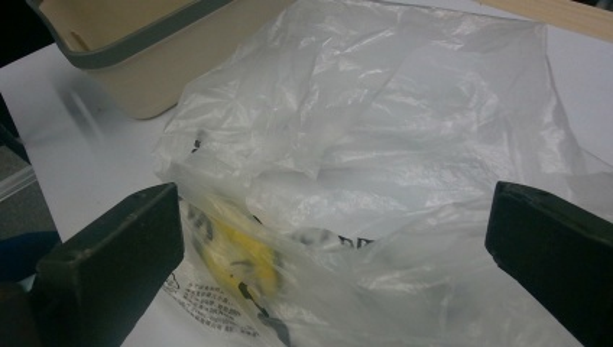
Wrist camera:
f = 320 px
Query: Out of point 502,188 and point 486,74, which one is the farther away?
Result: point 486,74
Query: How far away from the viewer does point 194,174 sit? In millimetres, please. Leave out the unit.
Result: 216
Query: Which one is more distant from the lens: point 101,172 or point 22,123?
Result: point 22,123
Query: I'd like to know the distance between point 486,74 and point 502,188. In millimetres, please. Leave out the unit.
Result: 288
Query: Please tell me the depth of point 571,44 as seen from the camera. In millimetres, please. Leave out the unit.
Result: 325
